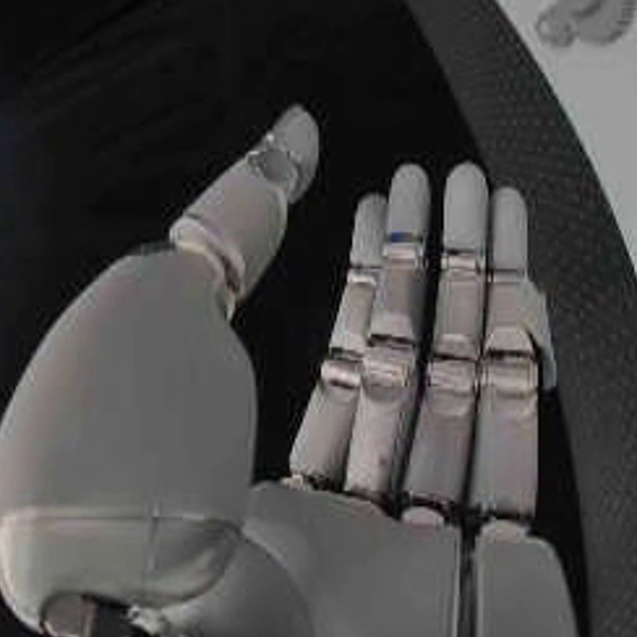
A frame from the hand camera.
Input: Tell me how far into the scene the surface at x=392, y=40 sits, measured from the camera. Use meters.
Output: Approximately 0.722 m.
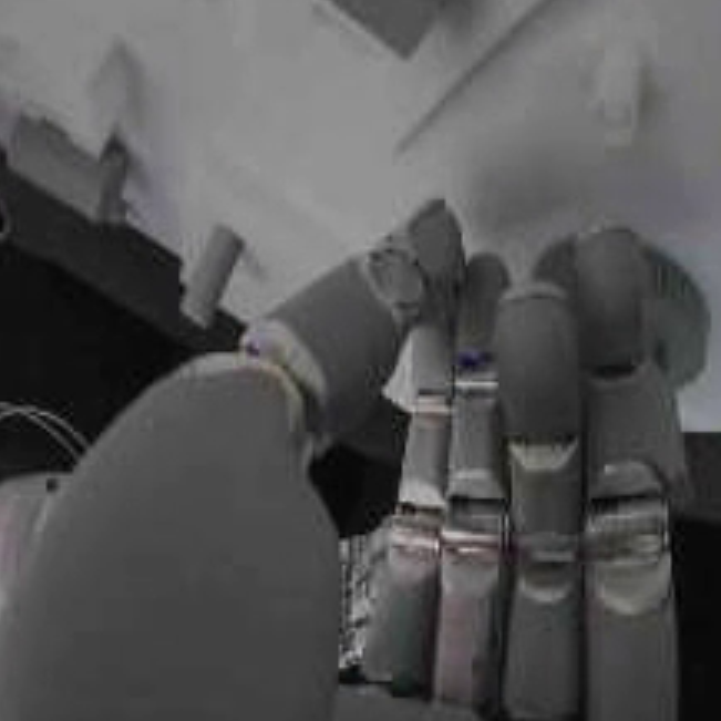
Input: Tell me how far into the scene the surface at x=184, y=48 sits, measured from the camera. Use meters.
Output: Approximately 0.127 m.
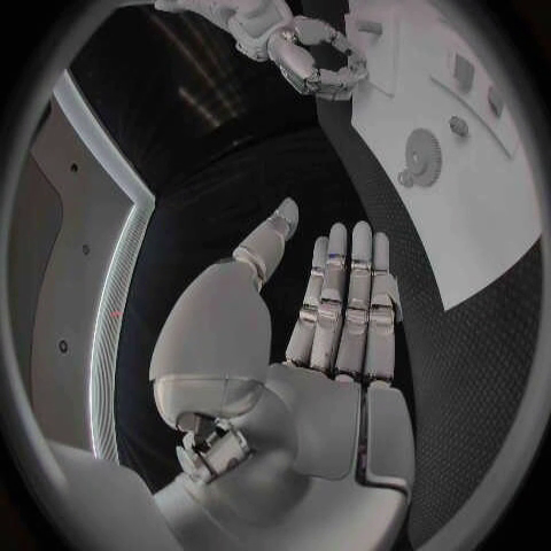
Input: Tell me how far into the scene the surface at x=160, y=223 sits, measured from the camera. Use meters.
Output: Approximately 1.115 m.
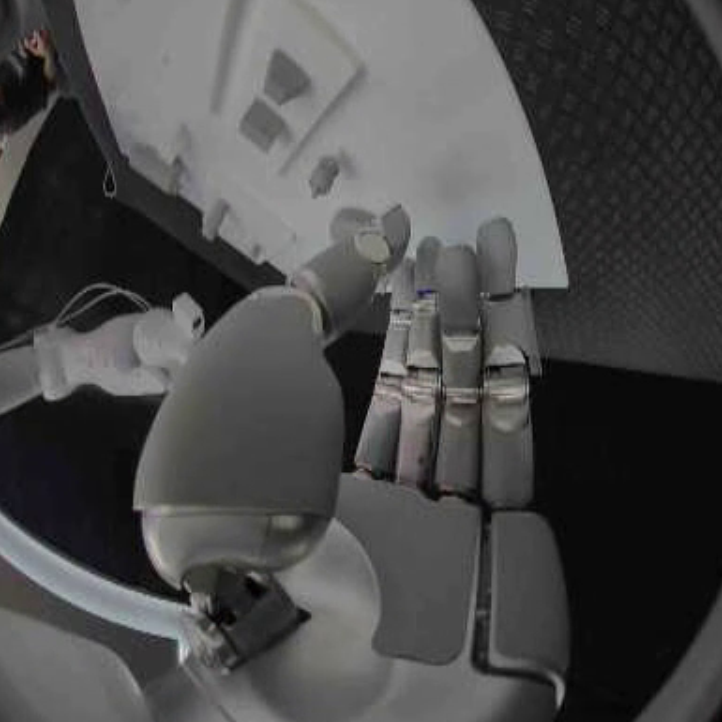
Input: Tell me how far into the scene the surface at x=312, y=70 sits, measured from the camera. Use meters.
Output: Approximately 0.086 m.
